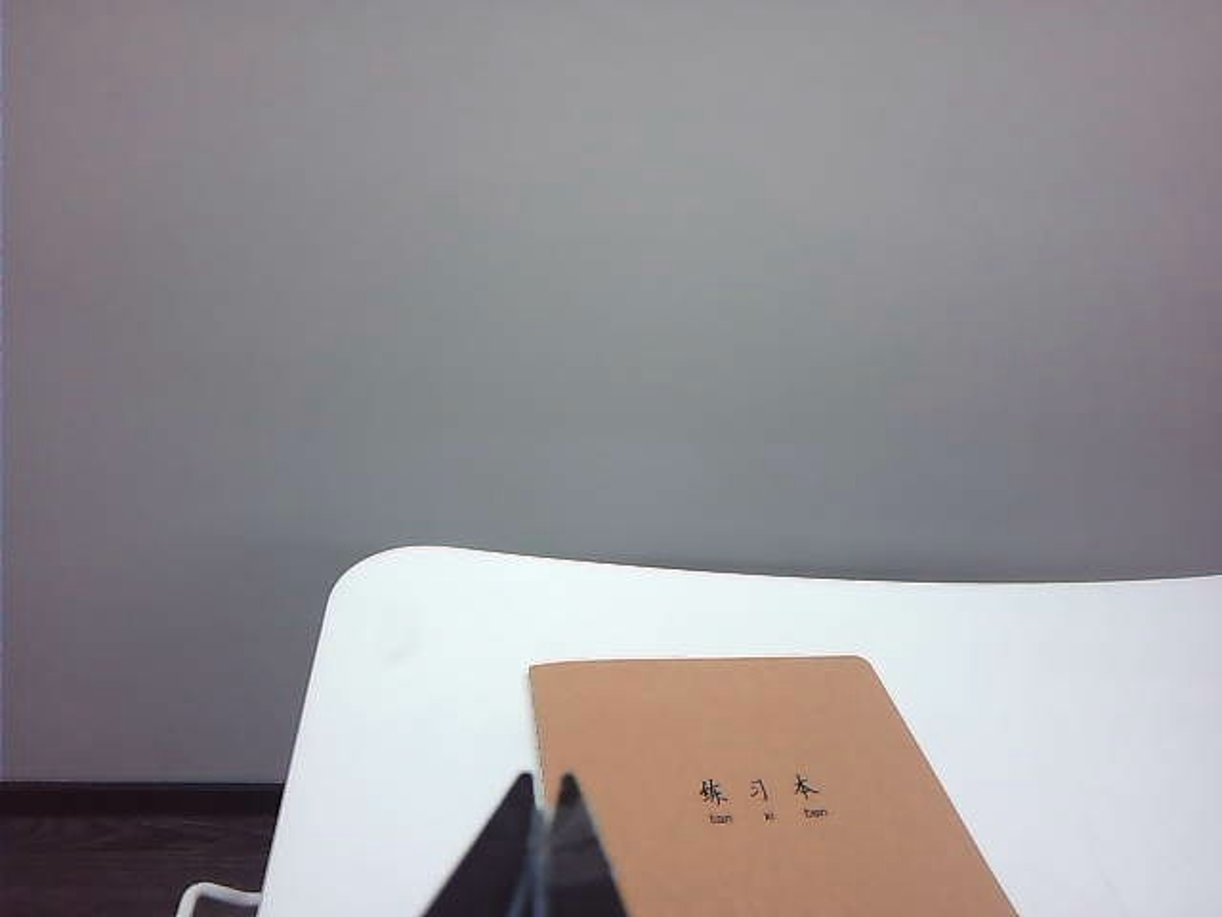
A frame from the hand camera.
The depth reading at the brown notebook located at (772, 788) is 38.1 cm.
